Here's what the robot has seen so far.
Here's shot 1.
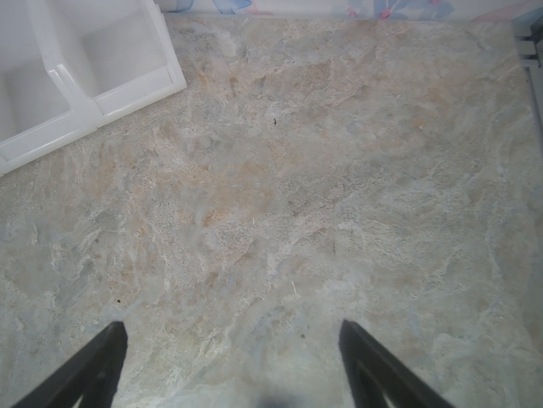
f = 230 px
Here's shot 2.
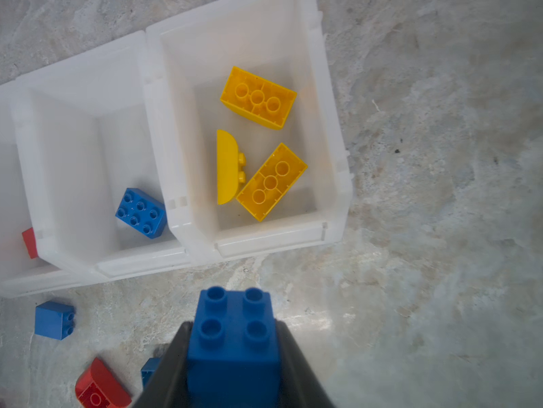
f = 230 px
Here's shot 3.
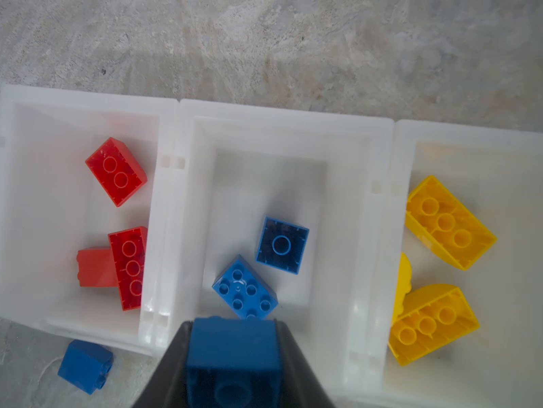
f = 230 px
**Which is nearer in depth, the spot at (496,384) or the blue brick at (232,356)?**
Pretty sure it's the blue brick at (232,356).

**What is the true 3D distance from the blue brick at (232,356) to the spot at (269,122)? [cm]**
Somewhere around 10.9 centimeters.

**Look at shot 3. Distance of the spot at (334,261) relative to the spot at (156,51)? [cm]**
The distance is about 23.4 centimeters.

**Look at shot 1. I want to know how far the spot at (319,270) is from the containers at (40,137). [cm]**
About 37.0 centimeters.

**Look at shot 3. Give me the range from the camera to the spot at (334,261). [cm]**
Maybe 16.0 centimeters.

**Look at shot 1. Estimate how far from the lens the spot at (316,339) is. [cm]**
Roughly 24.4 centimeters.

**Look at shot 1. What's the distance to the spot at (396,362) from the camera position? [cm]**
Looks like 7.5 centimeters.

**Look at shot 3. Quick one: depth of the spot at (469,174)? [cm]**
About 21.2 centimeters from the camera.

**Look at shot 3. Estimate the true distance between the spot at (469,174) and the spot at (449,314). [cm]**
My estimate is 10.5 centimeters.

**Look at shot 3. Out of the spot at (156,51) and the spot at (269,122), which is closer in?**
The spot at (269,122) is nearer.

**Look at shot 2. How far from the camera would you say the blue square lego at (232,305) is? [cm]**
Depth: 8.6 centimeters.

